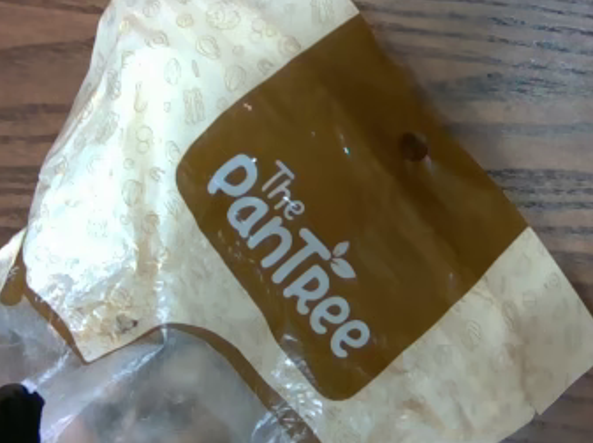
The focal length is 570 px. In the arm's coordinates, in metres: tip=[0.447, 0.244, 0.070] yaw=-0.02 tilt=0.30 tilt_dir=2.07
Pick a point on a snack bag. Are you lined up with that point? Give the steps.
Snack bag: pixel (278, 305)
Where the gripper would land: (368, 325)
Offset right in the picture: about -0.021 m
Offset up in the picture: about 0.005 m
Picture right, in the arm's axes = (cos(yaw), sin(yaw)) = (cos(-0.02), sin(-0.02)) = (1.000, -0.020)
Picture up, in the arm's axes = (-sin(yaw), cos(yaw)) = (0.020, 1.000)
Move = offset right * picture right + offset up * picture up = -0.021 * (1.000, -0.020) + 0.005 * (0.020, 1.000) = (-0.021, 0.005) m
New position = tip + move = (0.447, 0.244) + (-0.021, 0.005) = (0.426, 0.249) m
Length of the move = sqrt((-0.021)^2 + 0.005^2) = 0.022 m
Lined up (within 0.02 m)? 0.022 >= 0.02, so no
